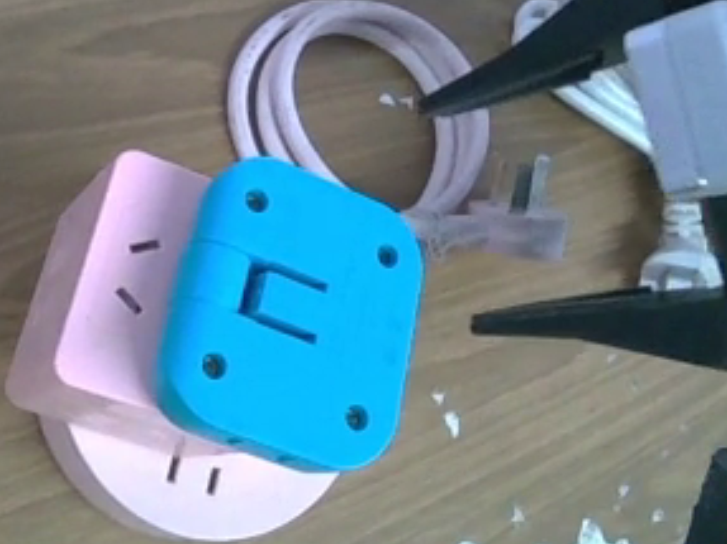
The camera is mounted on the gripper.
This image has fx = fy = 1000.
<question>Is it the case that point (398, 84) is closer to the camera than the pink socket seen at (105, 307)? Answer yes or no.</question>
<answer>No.</answer>
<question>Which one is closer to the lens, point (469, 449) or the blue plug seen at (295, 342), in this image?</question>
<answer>The blue plug seen at (295, 342).</answer>
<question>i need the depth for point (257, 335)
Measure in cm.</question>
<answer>22.0 cm.</answer>
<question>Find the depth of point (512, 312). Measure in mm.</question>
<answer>319 mm.</answer>
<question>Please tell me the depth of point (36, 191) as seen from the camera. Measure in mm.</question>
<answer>309 mm.</answer>
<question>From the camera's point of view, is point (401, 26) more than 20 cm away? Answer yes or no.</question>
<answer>Yes.</answer>
